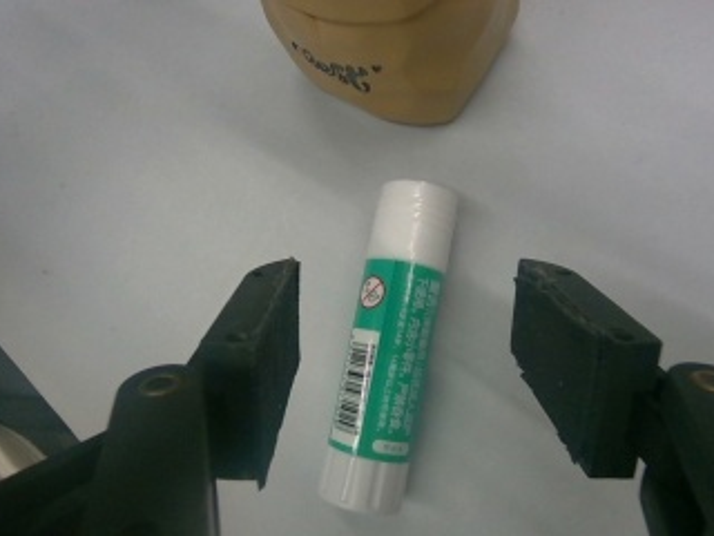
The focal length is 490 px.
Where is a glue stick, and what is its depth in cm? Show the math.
Location: (373, 423)
Edges: (351, 339), (426, 353)
Apparent size = √((426 - 351)² + (353 - 339)²) = 76 px
Actual size ≈ 2.2 cm
Depth = focal length × actual size / apparent size = 490 × 2.2 / 76 = 14.2 cm
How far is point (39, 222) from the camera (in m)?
0.230
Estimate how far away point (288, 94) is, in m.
0.203
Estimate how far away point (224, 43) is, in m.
0.222
